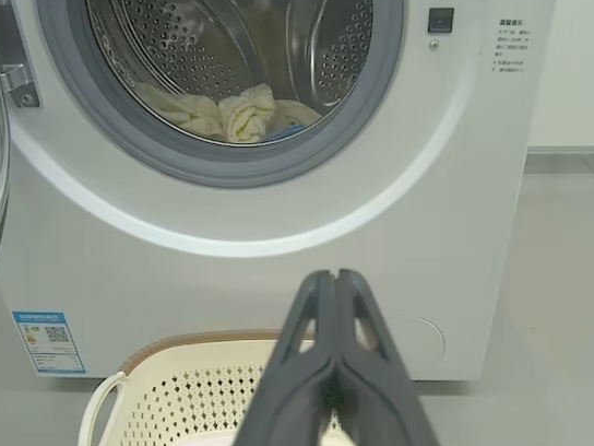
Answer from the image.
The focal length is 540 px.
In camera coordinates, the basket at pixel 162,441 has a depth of 24 in.
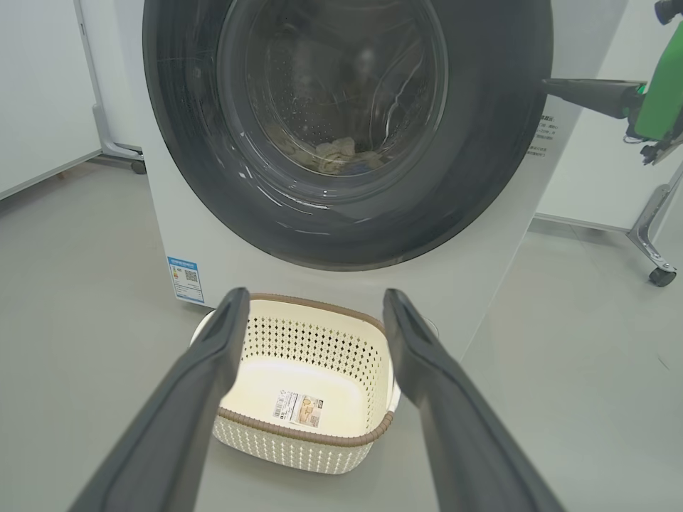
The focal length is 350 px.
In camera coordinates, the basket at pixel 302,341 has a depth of 25 in.
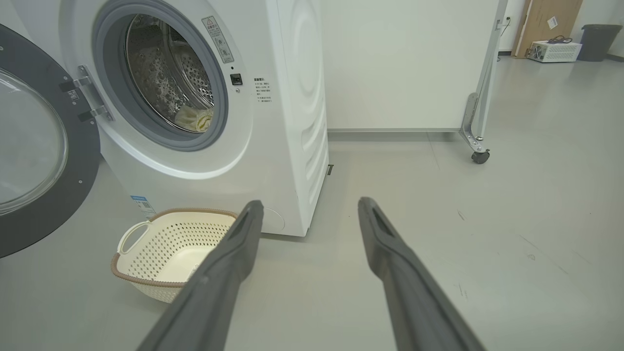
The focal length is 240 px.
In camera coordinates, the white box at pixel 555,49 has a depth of 82 in.
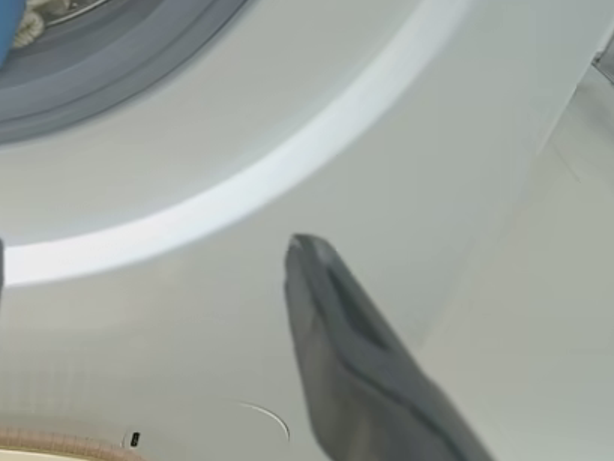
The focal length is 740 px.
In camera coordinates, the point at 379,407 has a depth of 3 in.
